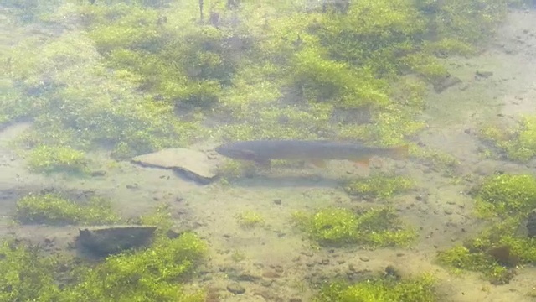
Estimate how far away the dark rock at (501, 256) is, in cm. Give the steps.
Opposite edges: (494, 246), (515, 266)
Actual span ≈ 30.8 cm
Span in pixels = sqrt((515 - 494)^2 + (266 - 246)^2) = 29 px
Focal length ≈ 570 px
Distance = focal length * actual span / span in pixels = 570 * 30.8 / 29 = 605.4 cm
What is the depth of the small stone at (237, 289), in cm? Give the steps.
Opposite edges: (227, 285), (244, 292)
Actual span ≈ 18.9 cm
Span in pixels = sqrt((244 - 227)^2 + (292 - 285)^2) = 18 px
Distance = focal length * actual span / span in pixels = 570 * 18.9 / 18 = 598.5 cm
